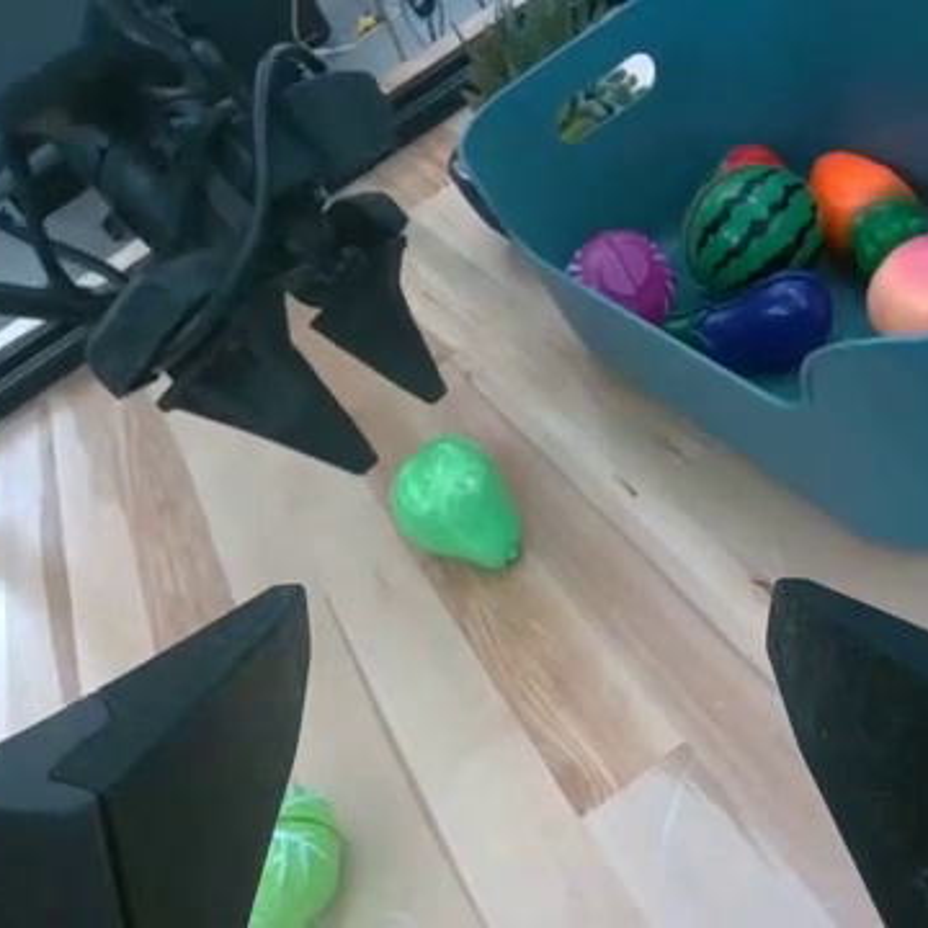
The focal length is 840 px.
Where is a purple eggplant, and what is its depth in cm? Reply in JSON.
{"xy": [759, 331], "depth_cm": 35.6}
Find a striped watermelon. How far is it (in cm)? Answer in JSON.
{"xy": [754, 215], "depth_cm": 36.3}
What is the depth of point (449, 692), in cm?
32.8
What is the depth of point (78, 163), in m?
0.33
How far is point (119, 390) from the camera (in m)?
0.28
